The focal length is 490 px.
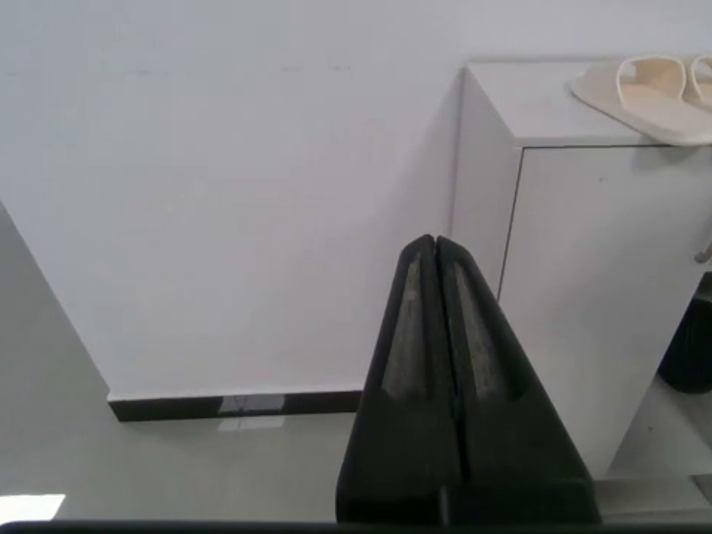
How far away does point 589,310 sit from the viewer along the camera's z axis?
479 millimetres

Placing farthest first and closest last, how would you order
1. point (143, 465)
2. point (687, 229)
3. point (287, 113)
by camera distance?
point (143, 465)
point (287, 113)
point (687, 229)

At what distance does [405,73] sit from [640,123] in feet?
0.89

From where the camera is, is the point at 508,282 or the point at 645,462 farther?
the point at 645,462

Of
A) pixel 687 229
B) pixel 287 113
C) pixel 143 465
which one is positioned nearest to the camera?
pixel 687 229

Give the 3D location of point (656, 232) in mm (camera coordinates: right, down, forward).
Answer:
(280, -33, 428)

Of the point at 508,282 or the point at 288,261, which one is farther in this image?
the point at 288,261

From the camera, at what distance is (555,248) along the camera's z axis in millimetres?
433

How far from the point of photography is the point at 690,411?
739 mm

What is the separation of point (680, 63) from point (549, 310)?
24.7 cm

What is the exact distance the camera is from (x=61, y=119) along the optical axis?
595 millimetres

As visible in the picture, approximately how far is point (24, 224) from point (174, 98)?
0.951 feet

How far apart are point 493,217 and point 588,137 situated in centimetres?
11.4

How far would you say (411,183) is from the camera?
0.64 meters

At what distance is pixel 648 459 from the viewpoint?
697mm

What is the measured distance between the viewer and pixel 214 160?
0.62 m

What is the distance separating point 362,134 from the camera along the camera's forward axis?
23.57 inches

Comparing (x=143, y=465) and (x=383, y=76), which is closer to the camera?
(x=383, y=76)

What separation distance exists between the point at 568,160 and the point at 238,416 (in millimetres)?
736

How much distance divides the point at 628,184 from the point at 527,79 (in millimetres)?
163

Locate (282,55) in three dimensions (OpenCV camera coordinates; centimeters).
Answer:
(-7.9, -23.2, 54.4)

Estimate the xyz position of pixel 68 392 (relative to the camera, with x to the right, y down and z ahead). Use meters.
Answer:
(-0.541, 0.238, 0.960)

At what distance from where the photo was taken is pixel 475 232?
533 mm
